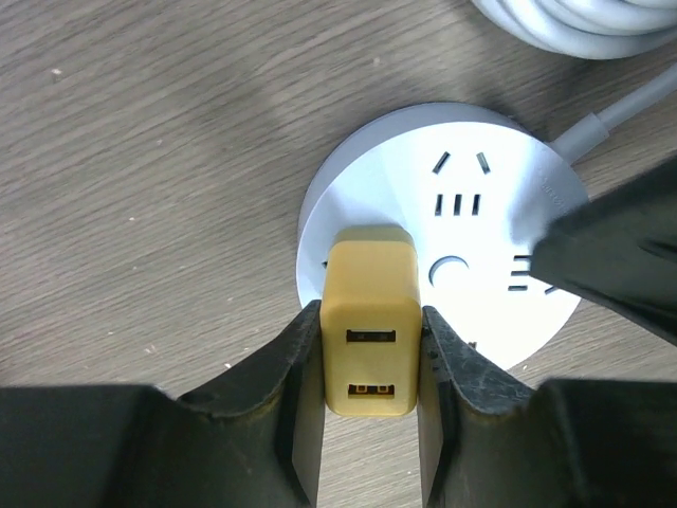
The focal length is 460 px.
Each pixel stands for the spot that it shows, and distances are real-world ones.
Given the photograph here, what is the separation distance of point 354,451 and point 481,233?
6.08 inches

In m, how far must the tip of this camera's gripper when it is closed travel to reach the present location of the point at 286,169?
0.061

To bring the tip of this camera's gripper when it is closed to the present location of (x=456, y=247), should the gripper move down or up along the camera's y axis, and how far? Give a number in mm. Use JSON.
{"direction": "up", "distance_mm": 21}

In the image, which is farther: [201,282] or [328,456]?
[328,456]

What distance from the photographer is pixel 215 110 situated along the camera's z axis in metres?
0.160

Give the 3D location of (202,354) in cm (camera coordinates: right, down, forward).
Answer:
(-6.0, 4.5, 21.0)

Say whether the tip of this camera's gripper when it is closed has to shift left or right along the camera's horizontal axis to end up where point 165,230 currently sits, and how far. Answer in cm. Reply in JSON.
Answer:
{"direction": "left", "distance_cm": 7.6}

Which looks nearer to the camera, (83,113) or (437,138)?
(437,138)

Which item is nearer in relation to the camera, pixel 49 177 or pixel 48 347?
pixel 49 177

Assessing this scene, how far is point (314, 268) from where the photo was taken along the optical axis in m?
0.155

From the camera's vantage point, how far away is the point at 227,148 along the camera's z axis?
0.166m

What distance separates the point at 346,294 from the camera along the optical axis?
0.115 meters

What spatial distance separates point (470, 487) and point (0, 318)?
20.7 cm

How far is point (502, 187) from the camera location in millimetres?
144

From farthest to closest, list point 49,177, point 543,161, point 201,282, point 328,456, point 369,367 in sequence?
point 328,456
point 201,282
point 49,177
point 543,161
point 369,367

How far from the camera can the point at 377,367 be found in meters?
0.118

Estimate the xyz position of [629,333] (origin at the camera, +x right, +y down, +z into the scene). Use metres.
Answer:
(0.145, 0.040, 0.215)

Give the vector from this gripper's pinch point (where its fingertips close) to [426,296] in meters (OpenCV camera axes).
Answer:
(0.022, -0.003, 0.013)

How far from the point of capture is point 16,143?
0.163 m

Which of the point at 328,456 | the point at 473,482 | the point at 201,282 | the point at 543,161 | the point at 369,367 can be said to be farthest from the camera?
the point at 328,456

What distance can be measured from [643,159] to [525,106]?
0.057m

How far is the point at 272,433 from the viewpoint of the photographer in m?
0.064

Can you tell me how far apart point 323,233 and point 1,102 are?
0.371ft

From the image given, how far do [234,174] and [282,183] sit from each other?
1.8cm

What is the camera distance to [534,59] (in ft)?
0.503

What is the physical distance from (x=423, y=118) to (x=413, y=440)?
17.8 centimetres

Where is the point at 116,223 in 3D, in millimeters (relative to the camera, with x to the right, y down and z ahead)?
(-83, -11, 179)
